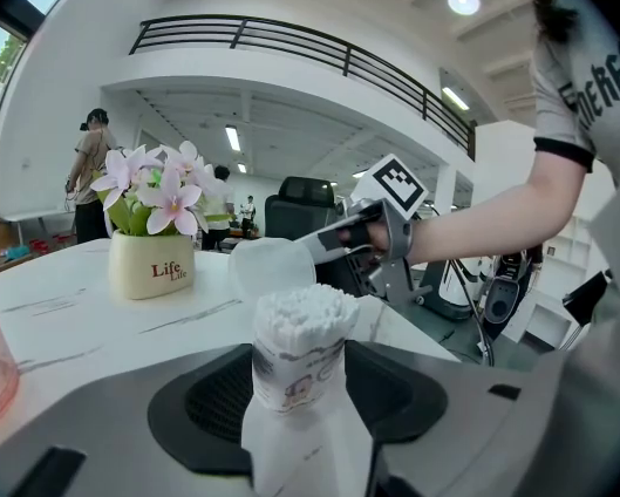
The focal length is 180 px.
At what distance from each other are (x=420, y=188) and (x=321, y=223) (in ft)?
3.054

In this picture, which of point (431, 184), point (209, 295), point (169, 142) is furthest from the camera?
point (431, 184)

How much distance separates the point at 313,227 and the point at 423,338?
93.0 centimetres

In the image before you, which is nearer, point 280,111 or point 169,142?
point 280,111

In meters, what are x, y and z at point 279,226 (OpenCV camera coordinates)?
(-0.188, -0.136, 1.079)

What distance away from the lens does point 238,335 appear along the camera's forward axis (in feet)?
0.529

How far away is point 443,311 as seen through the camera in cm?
199.0

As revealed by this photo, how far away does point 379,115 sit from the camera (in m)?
1.934

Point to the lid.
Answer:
[272, 270]

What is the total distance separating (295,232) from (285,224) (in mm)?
83

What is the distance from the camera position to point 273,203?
108.4 centimetres

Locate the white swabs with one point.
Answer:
[302,307]

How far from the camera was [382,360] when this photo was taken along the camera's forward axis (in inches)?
2.68

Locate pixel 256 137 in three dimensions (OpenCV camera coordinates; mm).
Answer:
(-1114, -2385, 3363)

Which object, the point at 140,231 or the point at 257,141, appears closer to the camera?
the point at 140,231

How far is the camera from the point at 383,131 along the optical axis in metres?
2.202

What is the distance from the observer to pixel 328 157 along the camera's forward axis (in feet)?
12.649

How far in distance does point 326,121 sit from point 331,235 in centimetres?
314.2

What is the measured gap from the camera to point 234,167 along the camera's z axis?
4.299 metres

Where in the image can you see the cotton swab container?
[297,379]
